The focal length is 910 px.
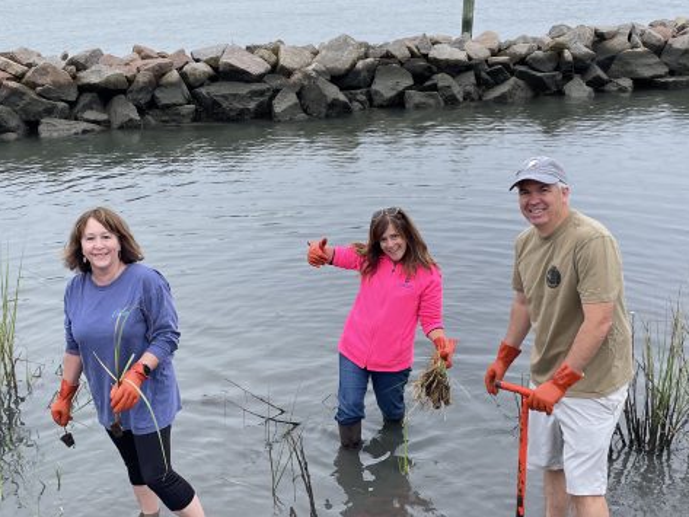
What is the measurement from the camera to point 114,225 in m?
4.58

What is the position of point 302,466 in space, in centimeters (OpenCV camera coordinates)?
(-26, 127, 550)

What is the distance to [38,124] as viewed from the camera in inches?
698

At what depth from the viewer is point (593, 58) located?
69.4 feet

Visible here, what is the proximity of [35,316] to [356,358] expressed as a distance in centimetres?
407

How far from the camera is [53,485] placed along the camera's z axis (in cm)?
588

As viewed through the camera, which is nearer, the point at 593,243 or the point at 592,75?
the point at 593,243

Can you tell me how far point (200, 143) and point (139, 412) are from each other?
41.5 ft

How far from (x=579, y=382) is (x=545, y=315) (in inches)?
14.3

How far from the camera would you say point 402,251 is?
5.80m

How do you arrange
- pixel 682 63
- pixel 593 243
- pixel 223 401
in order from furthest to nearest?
pixel 682 63 > pixel 223 401 > pixel 593 243

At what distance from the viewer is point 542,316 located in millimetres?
4635

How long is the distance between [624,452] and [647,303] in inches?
112

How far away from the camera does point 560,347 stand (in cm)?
460

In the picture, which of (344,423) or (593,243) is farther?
(344,423)

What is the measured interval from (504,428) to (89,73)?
14.0 meters

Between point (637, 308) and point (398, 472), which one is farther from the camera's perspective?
point (637, 308)

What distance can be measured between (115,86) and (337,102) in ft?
14.7

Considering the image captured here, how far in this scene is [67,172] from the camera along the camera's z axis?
48.3 ft

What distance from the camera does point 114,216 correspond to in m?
4.61

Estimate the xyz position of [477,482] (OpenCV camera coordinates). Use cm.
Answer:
(87, 148, 602)

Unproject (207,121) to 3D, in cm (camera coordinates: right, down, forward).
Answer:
(-281, -280, 1866)

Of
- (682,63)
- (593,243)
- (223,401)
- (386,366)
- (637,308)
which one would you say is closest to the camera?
(593,243)
